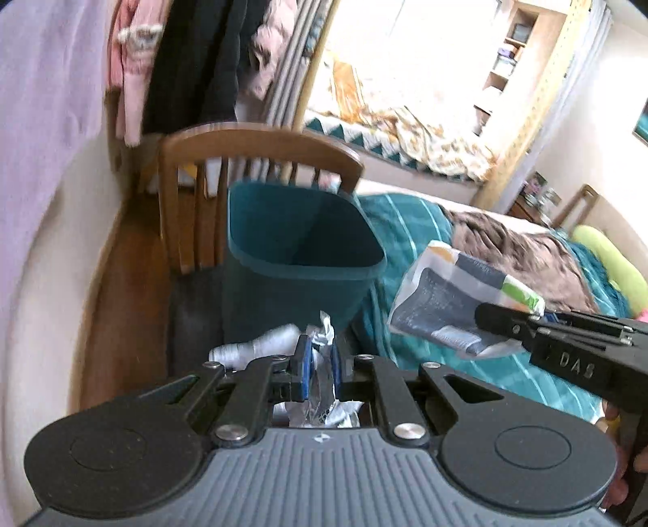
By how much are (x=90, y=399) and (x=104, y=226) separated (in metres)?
0.682

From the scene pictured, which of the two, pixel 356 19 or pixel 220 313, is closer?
pixel 220 313

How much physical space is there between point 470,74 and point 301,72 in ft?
5.576

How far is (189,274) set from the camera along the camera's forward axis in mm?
657

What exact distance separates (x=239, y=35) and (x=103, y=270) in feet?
3.263

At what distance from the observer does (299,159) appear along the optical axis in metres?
0.600

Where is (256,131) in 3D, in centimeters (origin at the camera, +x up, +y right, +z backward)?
(26.8, -12.4, -53.5)

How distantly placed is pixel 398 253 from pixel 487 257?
26.8cm

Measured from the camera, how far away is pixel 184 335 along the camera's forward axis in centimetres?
54.4

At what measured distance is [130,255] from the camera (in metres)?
1.132

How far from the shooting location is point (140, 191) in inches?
52.97

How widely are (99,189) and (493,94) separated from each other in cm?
257.5

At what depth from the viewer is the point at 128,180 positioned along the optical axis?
124.3 cm

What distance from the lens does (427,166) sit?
1712 mm

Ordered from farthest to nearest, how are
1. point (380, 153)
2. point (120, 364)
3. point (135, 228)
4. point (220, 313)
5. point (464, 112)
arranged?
point (464, 112) > point (380, 153) > point (135, 228) > point (120, 364) > point (220, 313)

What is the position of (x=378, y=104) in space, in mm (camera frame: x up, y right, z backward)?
(928, 323, -1492)

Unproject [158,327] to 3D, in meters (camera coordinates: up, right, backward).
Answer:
(-0.200, -0.577, -0.963)

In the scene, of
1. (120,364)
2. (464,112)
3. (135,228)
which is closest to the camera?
(120,364)

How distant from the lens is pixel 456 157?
1.717m

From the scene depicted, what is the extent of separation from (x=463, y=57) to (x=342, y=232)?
7.641 feet

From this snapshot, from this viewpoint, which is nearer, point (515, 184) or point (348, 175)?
point (348, 175)

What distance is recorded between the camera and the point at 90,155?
747 mm

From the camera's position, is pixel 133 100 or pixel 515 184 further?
pixel 515 184
